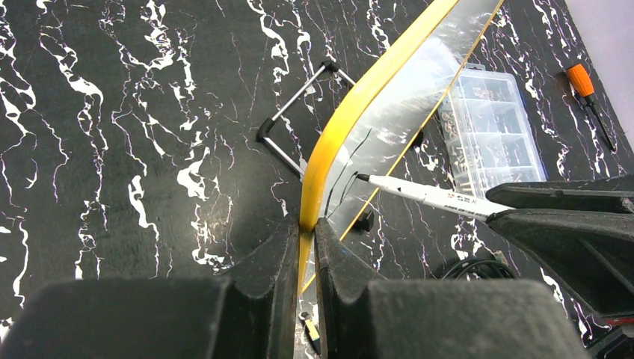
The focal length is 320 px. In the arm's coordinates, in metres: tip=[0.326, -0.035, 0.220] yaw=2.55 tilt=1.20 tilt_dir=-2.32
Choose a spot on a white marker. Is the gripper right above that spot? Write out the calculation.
White marker: pixel (463, 205)
Spot straight below the gripper: (236, 253)
Gap right in the picture ≈ 0.075 m
Gap up in the picture ≈ 0.009 m
Picture right, in the arm's axes = (cos(yaw), sin(yaw)) = (cos(2.55), sin(2.55)) = (-0.830, 0.558)
Picture up, in the arm's axes = (-sin(yaw), cos(yaw)) = (-0.558, -0.830)
Move = gap right * picture right + gap up * picture up = 0.075 * (-0.830, 0.558) + 0.009 * (-0.558, -0.830) = (-0.067, 0.034) m
Target = tip + move = (0.326, -0.035) + (-0.067, 0.034) = (0.259, -0.001) m
Length of the move = sqrt((-0.067)^2 + 0.034^2) = 0.075 m
Lined up (within 0.02 m)? 0.075 >= 0.02, so no
